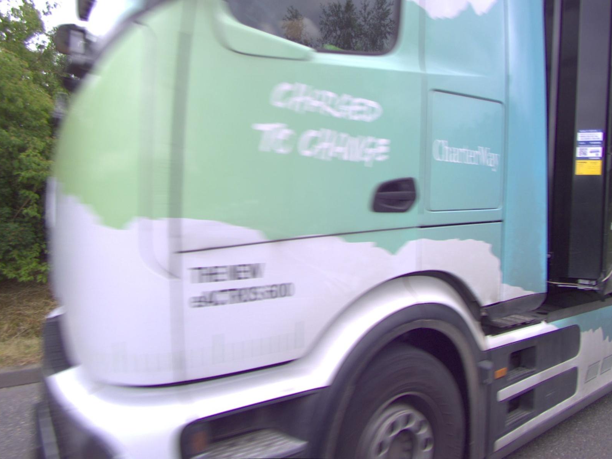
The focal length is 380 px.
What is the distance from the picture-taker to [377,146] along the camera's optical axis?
1661 mm

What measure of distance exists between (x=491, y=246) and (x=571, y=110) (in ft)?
4.49

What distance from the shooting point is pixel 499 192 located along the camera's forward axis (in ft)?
7.20

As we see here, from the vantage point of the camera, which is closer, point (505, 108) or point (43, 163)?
point (505, 108)

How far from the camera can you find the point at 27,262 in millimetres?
5362

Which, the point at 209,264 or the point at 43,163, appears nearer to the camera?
the point at 209,264

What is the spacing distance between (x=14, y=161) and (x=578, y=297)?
6.61 m

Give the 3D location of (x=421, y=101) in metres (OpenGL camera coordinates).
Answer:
(0.53, 0.57, -1.78)

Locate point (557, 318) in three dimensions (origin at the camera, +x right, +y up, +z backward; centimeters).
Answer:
(195, -67, -303)

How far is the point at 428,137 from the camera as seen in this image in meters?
1.81

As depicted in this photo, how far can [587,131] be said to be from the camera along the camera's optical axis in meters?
2.90

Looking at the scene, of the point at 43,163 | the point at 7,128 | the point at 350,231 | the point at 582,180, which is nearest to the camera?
the point at 350,231

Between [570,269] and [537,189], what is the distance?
0.81 meters

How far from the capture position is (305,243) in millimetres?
1585

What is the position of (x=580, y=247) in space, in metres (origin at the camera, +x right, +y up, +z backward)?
(2.06, -0.13, -2.96)

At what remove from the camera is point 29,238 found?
5.47 metres

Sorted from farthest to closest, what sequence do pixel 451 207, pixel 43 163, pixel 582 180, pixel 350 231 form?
pixel 43 163 > pixel 582 180 > pixel 451 207 > pixel 350 231

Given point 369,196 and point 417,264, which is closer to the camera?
point 369,196

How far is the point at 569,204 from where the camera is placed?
2806mm

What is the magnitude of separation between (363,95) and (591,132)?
8.02ft

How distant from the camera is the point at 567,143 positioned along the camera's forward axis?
108 inches

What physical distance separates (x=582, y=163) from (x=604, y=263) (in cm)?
91

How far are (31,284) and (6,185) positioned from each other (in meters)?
1.62
